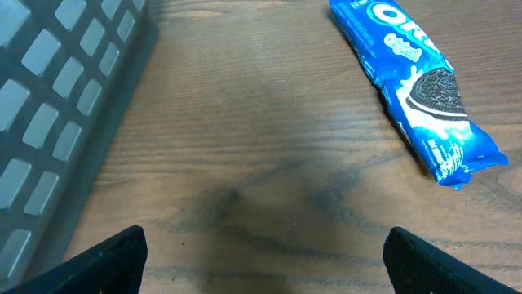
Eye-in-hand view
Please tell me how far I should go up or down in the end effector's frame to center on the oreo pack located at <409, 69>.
up: 3.8cm
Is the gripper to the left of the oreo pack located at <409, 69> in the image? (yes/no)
yes
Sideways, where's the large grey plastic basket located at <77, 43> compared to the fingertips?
left: 12.0cm
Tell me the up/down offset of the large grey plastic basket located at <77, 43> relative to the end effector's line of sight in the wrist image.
up: 5.8cm
